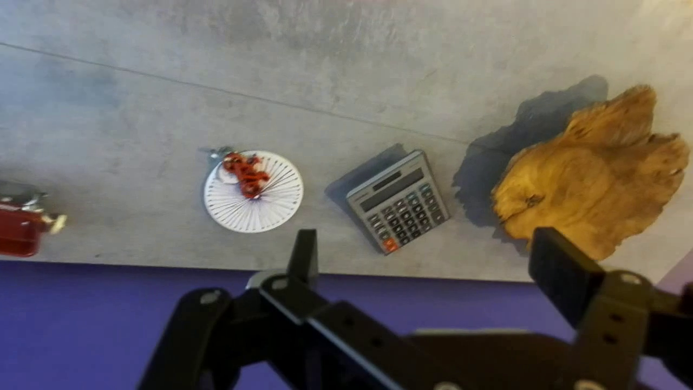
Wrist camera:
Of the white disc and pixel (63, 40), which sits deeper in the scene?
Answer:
The white disc
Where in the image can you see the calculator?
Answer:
(400, 203)
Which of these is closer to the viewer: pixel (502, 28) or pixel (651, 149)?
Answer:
Pixel (502, 28)
